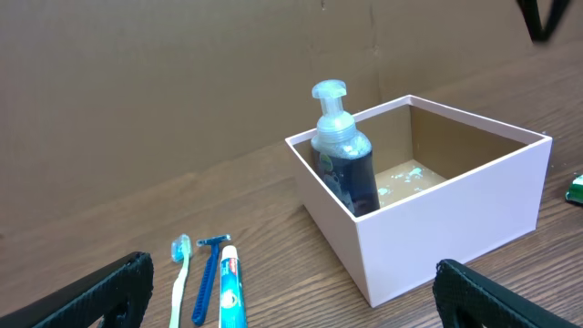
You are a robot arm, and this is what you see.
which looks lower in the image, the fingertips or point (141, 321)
point (141, 321)
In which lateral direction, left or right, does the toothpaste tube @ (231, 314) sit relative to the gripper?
left
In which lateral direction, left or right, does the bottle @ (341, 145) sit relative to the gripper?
right
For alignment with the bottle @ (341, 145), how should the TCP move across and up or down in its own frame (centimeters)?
4.7 cm right, 3.9 cm down
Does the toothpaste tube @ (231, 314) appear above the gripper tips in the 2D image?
no
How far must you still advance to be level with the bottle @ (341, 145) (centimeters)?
~20.0 cm
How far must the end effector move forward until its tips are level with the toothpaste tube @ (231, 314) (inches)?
~4.4 in
